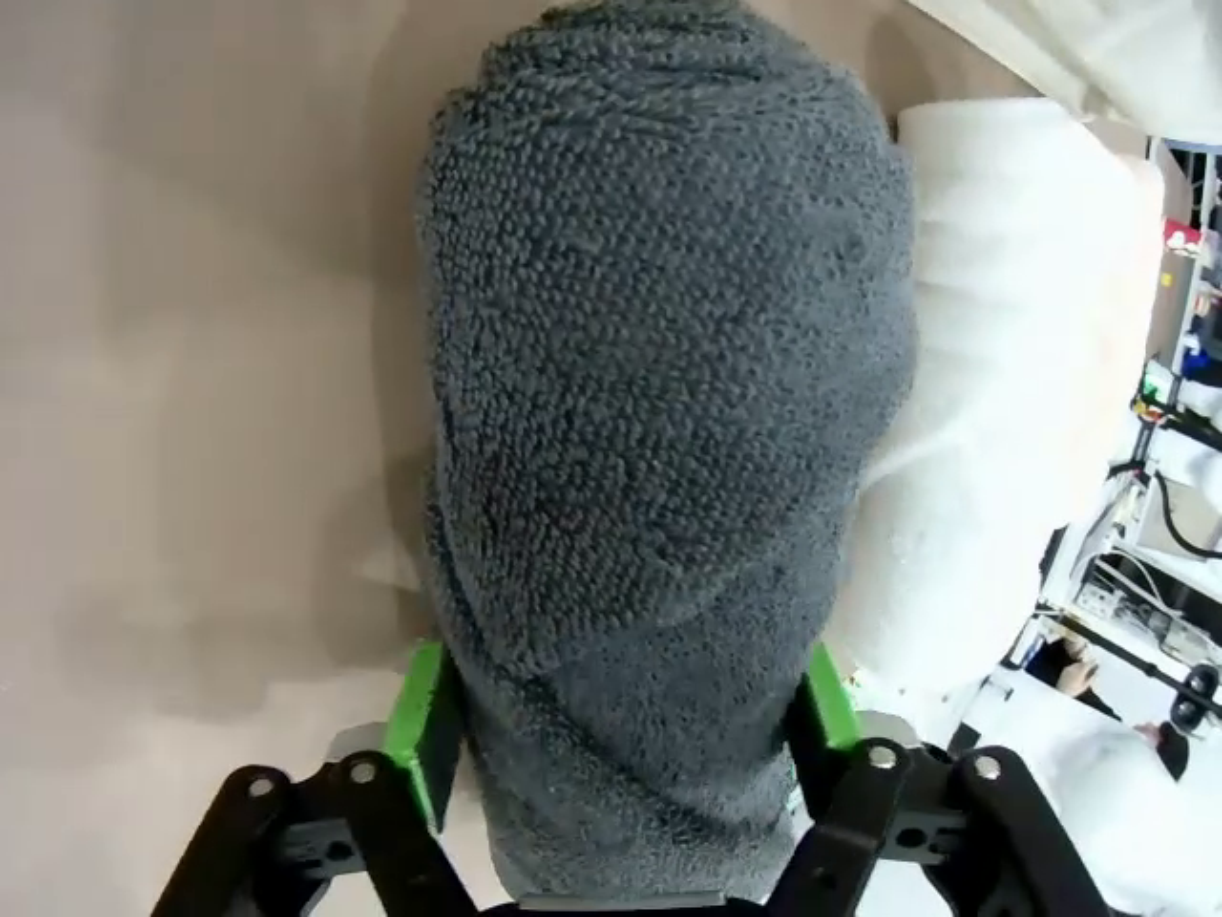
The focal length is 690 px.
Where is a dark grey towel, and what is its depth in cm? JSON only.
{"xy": [650, 423], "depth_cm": 8.1}
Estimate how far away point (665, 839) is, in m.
0.119
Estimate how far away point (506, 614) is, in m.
0.097
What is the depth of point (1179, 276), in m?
1.735
